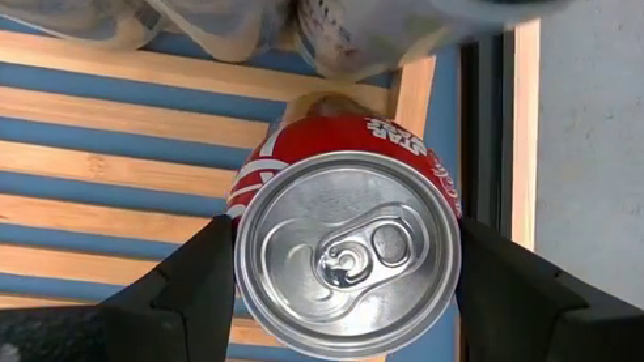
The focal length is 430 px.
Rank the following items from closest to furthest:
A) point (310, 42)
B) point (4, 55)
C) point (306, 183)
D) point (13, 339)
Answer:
point (13, 339), point (306, 183), point (310, 42), point (4, 55)

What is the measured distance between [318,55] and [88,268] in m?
0.156

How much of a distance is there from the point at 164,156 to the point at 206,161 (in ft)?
0.069

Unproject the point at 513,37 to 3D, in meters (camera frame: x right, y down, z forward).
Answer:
(0.099, -0.074, 0.221)

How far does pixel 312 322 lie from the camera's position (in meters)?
0.098

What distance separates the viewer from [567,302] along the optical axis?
6.7cm

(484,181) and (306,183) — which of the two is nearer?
(306,183)

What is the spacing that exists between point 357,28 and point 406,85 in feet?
0.357

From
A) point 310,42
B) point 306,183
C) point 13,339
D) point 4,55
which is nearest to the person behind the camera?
point 13,339

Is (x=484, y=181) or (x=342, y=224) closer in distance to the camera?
(x=342, y=224)

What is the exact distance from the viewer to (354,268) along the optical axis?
98 millimetres

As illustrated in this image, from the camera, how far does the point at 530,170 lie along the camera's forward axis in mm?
236

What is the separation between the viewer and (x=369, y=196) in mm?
97

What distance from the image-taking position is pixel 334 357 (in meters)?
0.099

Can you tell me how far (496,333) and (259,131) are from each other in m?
0.159

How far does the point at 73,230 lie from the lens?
20.7 cm

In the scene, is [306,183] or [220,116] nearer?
[306,183]

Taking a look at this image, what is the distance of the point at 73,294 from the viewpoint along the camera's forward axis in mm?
214

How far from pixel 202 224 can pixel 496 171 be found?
0.516 feet

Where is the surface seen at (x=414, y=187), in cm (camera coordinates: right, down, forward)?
(2.1, 0.1, 9.7)

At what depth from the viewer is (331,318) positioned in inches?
3.88

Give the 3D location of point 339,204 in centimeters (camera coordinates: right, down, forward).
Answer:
(0.4, 0.5, 9.6)

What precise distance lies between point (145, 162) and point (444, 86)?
16.0 cm
